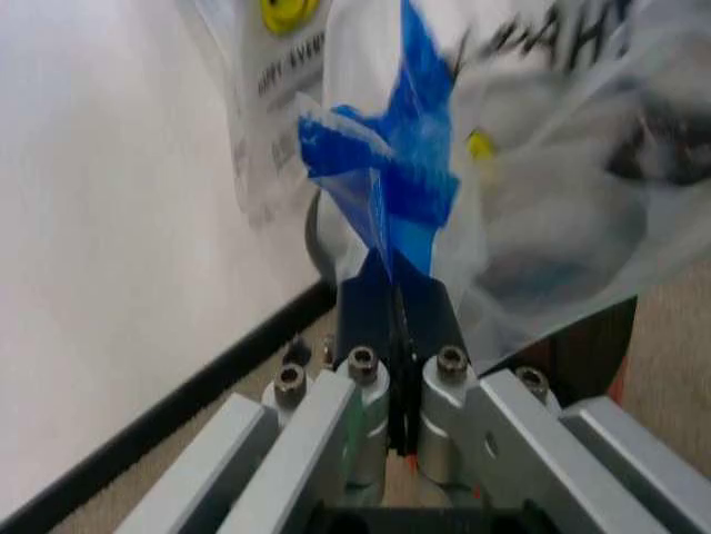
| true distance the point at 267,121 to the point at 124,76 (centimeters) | 16.9 |
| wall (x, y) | 101,245 |
